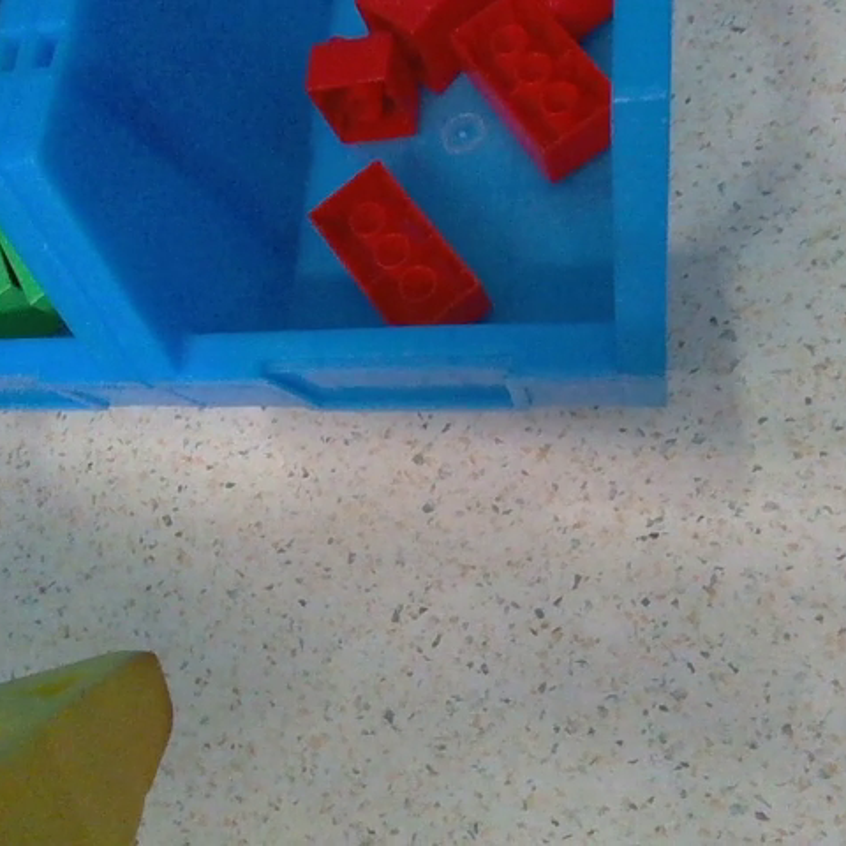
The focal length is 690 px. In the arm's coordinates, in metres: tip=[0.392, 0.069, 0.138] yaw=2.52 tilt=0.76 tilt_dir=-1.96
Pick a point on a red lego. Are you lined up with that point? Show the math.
Red lego: pixel (527, 66)
Going straight down, the gripper lands at: (594, 651)
Error right in the picture ≈ -0.011 m
Error up in the picture ≈ 0.192 m
Picture right, in the arm's axes = (cos(yaw), sin(yaw)) = (cos(2.52), sin(2.52)) = (-0.813, 0.582)
Picture up, in the arm's axes = (-sin(yaw), cos(yaw)) = (-0.582, -0.813)
Move = error right × picture right + error up × picture up = -0.011 × (-0.813, 0.582) + 0.192 × (-0.582, -0.813) = (-0.103, -0.162) m
Goal = tip + move = (0.392, 0.069) + (-0.103, -0.162) = (0.289, -0.093) m
Distance to move = √((-0.103)² + (-0.162)²) = 0.192 m
Lined up (within 0.02 m)? 0.192 ≥ 0.02, so no
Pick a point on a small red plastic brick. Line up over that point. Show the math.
Small red plastic brick: pixel (392, 247)
Going straight down, the gripper lands at: (594, 651)
Error right in the picture ≈ -0.060 m
Error up in the picture ≈ 0.130 m
Picture right, in the arm's axes = (cos(yaw), sin(yaw)) = (cos(2.52), sin(2.52)) = (-0.813, 0.582)
Picture up, in the arm's axes = (-sin(yaw), cos(yaw)) = (-0.582, -0.813)
Move = error right × picture right + error up × picture up = -0.060 × (-0.813, 0.582) + 0.130 × (-0.582, -0.813) = (-0.027, -0.141) m
Goal = tip + move = (0.392, 0.069) + (-0.027, -0.141) = (0.365, -0.072) m
Distance to move = √((-0.027)² + (-0.141)²) = 0.144 m
Lined up before the move (within 0.02 m)? 0.144 ≥ 0.02, so no
